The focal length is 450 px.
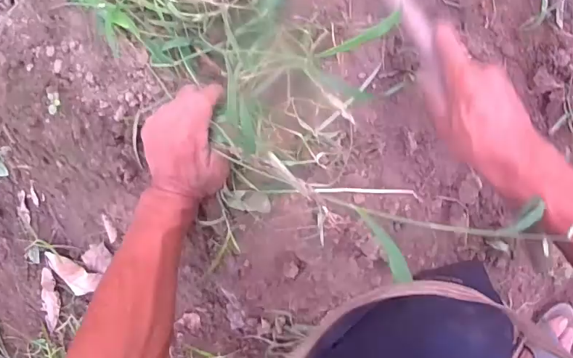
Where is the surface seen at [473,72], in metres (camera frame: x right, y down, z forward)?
(0.152, -0.083, 0.333)

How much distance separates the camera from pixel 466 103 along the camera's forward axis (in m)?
0.335

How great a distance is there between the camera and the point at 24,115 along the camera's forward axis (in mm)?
456

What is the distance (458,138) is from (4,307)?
74.0cm

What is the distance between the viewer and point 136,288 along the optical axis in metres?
0.365

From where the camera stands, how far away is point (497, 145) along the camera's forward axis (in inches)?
12.77

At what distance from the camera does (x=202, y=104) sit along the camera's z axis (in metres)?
0.412

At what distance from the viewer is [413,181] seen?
0.506 metres

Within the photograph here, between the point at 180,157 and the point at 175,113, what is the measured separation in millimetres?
42

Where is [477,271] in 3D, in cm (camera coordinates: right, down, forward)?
(16.7, 8.5, 36.5)

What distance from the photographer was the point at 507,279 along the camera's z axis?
553mm

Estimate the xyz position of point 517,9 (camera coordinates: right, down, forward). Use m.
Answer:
(0.268, -0.188, 0.438)

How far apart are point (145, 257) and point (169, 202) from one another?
7.1 cm

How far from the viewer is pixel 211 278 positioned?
1.813 feet

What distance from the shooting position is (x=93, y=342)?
31.7 centimetres
